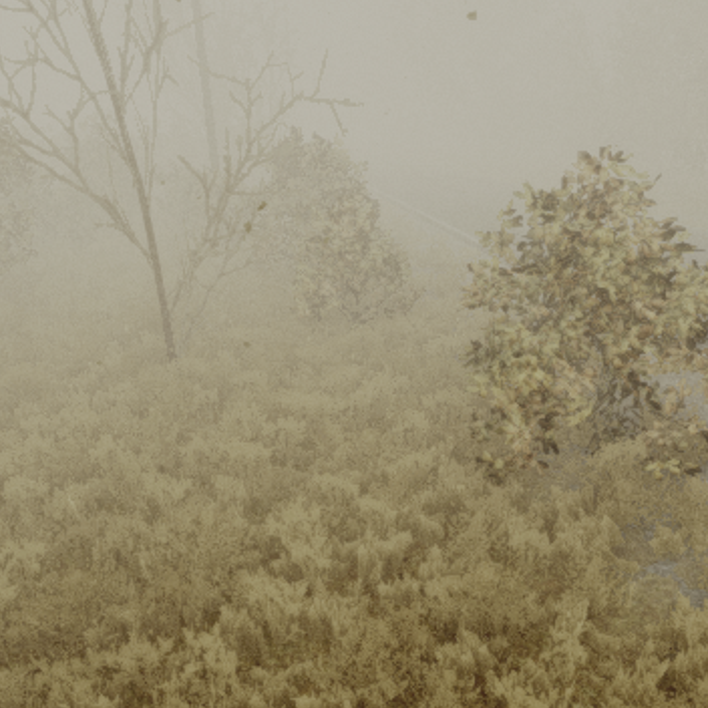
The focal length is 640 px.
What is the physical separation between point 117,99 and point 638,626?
29.0 feet

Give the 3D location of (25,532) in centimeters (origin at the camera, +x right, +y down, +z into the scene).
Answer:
(-340, 185, 637)

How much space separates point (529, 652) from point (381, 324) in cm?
760

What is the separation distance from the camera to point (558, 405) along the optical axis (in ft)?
22.2

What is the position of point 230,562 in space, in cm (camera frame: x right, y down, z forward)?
(-116, 197, 581)

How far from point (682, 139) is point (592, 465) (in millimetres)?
26500

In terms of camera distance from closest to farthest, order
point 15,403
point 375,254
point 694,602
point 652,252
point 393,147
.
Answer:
1. point 694,602
2. point 652,252
3. point 15,403
4. point 375,254
5. point 393,147

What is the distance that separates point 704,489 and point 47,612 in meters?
5.92

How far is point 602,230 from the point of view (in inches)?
250

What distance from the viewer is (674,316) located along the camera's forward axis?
20.8ft

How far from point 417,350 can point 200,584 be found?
650cm

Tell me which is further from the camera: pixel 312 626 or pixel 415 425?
pixel 415 425

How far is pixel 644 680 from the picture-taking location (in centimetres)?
428

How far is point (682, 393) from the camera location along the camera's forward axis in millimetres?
7130

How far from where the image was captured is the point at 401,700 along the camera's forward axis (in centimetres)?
459

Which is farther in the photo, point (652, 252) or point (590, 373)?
point (590, 373)

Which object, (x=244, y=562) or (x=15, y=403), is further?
(x=15, y=403)

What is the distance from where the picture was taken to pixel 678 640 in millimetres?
4884

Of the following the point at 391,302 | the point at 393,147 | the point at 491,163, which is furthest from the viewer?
the point at 393,147

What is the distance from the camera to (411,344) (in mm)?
11152

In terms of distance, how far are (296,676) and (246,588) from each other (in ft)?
2.67

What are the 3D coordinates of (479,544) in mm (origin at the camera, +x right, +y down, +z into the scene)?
(1178, 1810, 5925)
